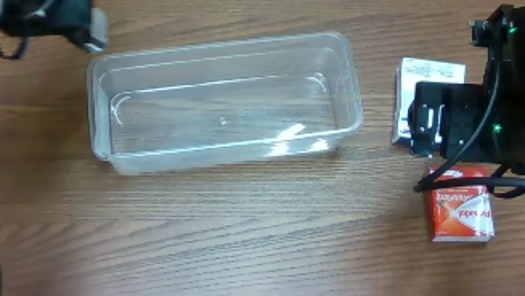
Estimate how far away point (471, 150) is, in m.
0.625
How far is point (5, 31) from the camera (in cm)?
64.8
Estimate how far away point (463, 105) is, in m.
0.623
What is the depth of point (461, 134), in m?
0.624
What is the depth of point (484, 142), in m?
0.608
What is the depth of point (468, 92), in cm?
62.3
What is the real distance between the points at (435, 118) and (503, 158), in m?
0.071
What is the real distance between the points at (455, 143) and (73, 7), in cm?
34.8
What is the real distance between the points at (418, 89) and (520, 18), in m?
0.128
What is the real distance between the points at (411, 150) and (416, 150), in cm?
0.4
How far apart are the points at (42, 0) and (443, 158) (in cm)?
36.5
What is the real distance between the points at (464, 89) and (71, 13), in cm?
34.3
